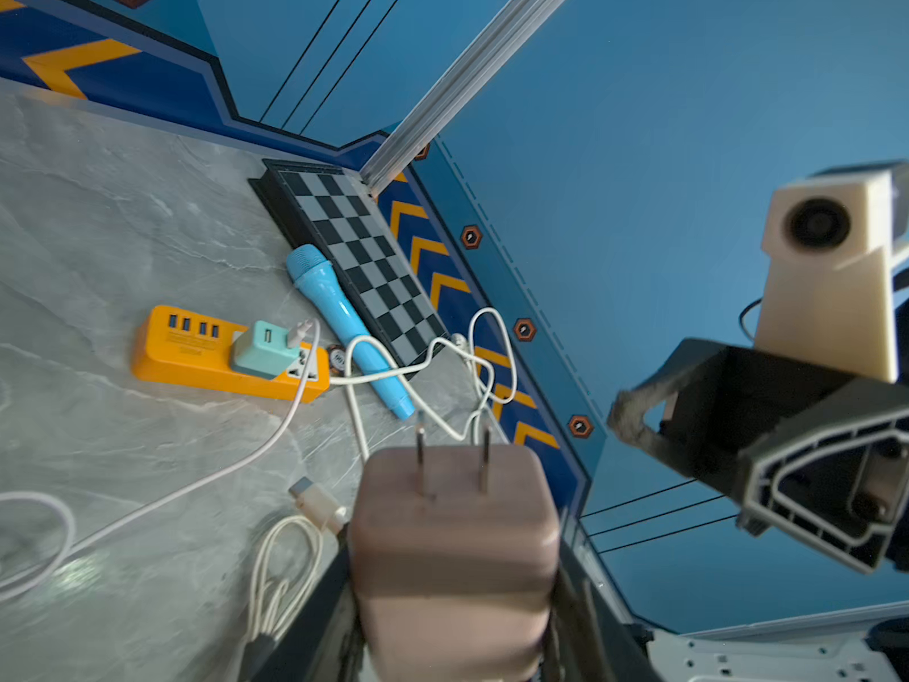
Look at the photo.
Q: i wonder if the teal adapter is wider than 4 centimetres
True or false?
A: true
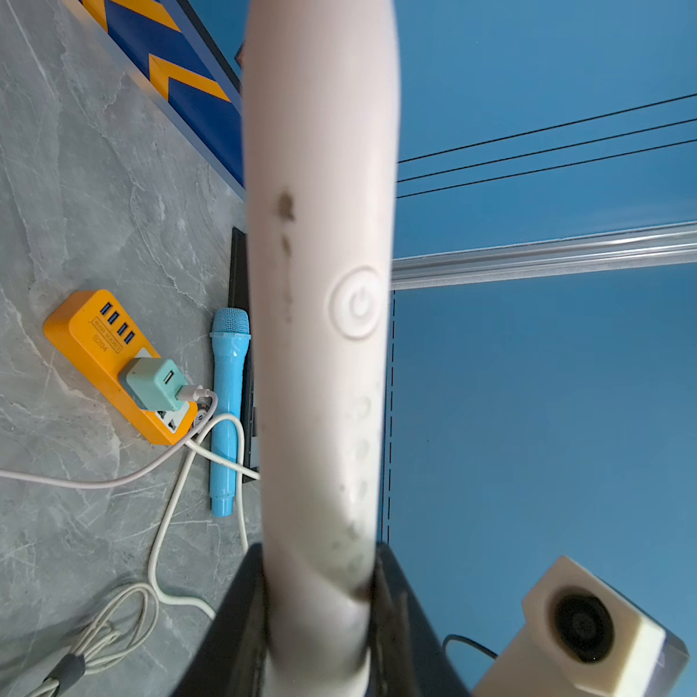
Q: i wonder if the teal plug is wider than 3.9 centimetres
True or false?
A: true
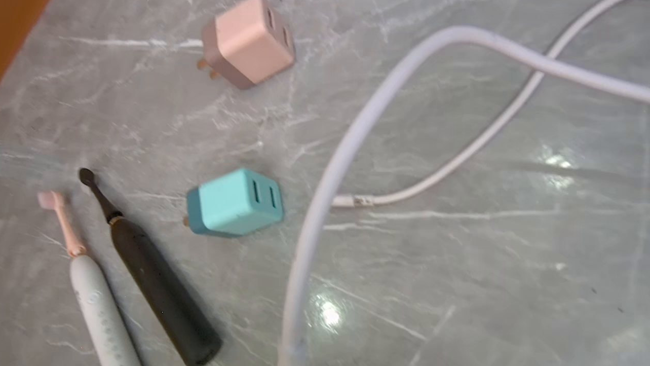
Q: i wonder if the plug at column 249, row 49 is wider than 10 centimetres
True or false?
A: false
